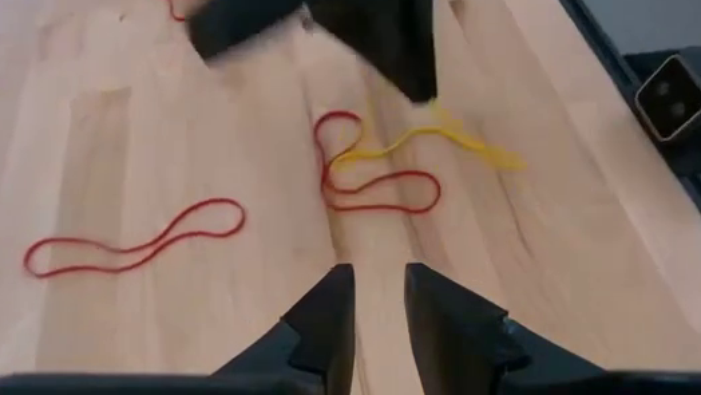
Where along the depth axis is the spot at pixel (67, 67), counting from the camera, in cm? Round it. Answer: 37
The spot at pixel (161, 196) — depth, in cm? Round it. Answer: 30
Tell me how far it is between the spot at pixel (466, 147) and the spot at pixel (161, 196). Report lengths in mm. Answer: 218
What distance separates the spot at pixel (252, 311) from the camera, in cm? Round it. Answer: 26
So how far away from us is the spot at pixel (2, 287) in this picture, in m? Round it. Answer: 0.27
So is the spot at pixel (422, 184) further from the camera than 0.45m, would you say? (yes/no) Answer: no
